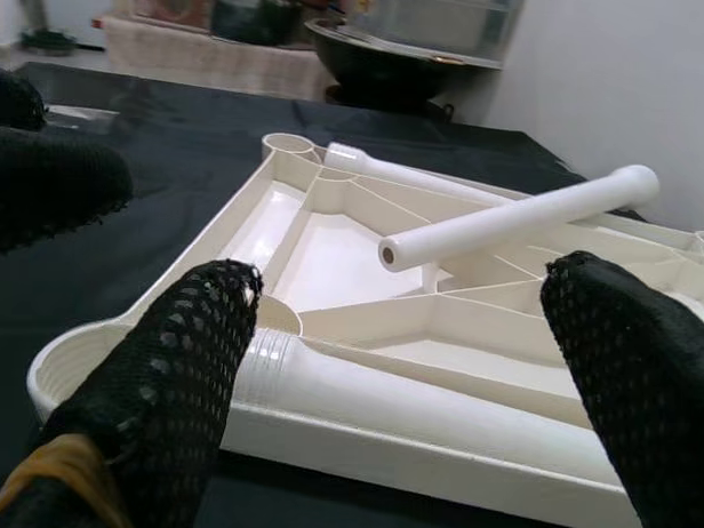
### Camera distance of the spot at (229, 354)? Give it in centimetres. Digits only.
8.4

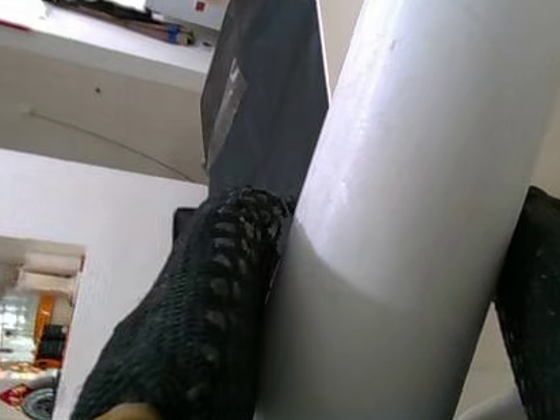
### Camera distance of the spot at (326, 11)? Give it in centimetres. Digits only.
24.4

